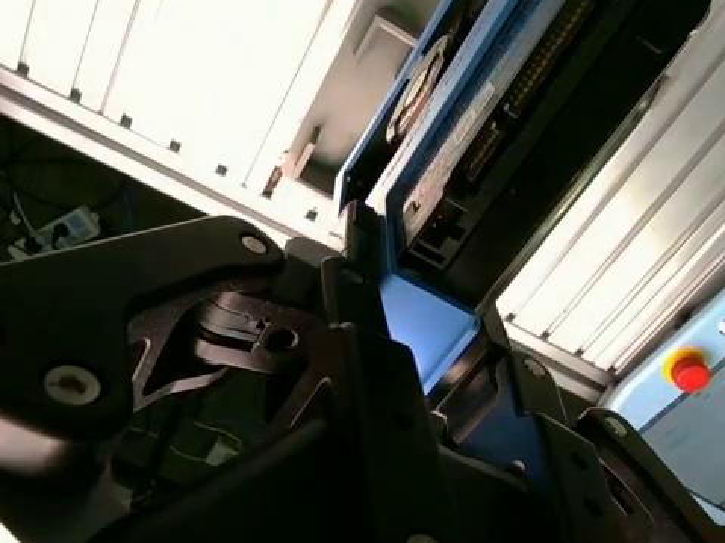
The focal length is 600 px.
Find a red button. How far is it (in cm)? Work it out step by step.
Position in the image: (690, 374)
Edge pixels: (678, 387), (703, 361)
Span in pixels = √((703 - 678)² + (387 - 361)²) = 36 px
Real span ≈ 3.0 cm
Depth = focal length × real span / span in pixels = 600 × 3.0 / 36 = 50.0 cm
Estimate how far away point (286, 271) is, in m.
0.117
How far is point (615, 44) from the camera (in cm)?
11.1
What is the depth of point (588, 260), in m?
0.508
